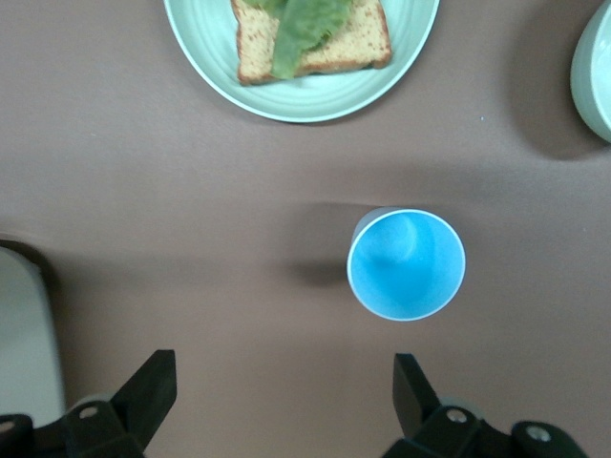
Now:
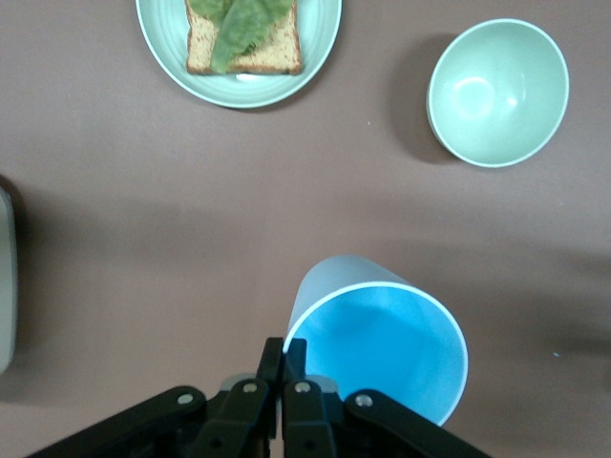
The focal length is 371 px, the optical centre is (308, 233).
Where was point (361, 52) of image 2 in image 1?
[466, 24]
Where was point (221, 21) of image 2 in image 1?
[280, 8]
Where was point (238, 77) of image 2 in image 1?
[304, 82]
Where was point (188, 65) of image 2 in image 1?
[240, 74]
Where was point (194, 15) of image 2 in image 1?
[241, 6]
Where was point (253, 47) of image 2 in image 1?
[327, 37]
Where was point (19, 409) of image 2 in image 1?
out of view
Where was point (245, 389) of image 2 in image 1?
on the gripper
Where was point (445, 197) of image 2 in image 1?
[591, 204]
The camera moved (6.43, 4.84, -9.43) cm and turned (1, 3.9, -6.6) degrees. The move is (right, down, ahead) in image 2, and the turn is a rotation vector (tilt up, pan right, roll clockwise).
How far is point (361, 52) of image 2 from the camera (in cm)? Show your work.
Match in image 1: (466, 24)
Lens distortion: small
With the camera's turn undone = (466, 24) rotated by (-1, -3.9, 6.6) degrees = (457, 55)
Disparity in x = 457 - 361 = 96 px
Pixels from centre = 457 - 308 = 149 px
Depth = (focal length × move right - pixels from centre × move ahead) / disparity = (371 × 6.43 - 149 × (-9.43)) / 96 = (2385.53 - (-1405.07)) / 96 = 3790.6 / 96 = 39.5 cm
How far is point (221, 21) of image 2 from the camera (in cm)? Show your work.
Match in image 1: (280, 8)
Lens distortion: small
With the camera's turn undone = (280, 8) rotated by (-1, -3.9, 6.6) degrees = (281, 12)
Disparity in x = 281 - 221 = 60 px
Pixels from centre = 281 - 308 = -27 px
Depth = (focal length × move right - pixels from centre × move ahead) / disparity = (371 × 6.43 - (-27) × (-9.43)) / 60 = (2385.53 - 254.61) / 60 = 2130.92 / 60 = 35.5 cm
